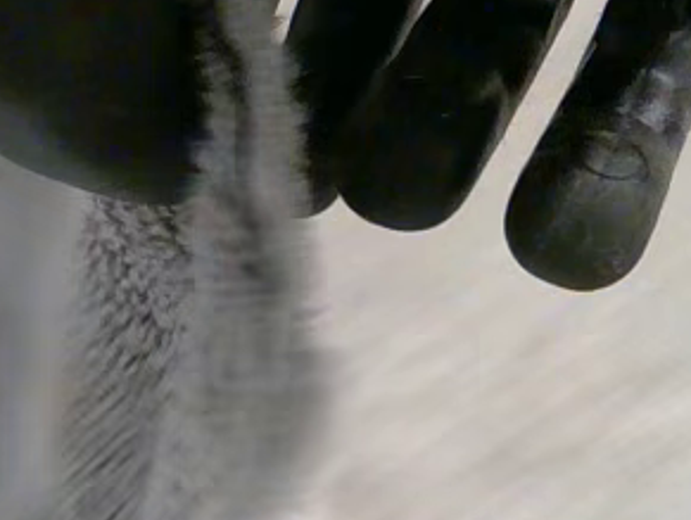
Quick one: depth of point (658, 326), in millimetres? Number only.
577
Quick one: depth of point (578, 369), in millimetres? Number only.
583
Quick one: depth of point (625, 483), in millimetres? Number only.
582
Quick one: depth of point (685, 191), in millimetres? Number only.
572
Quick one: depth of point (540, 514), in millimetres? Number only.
588
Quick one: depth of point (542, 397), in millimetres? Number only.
586
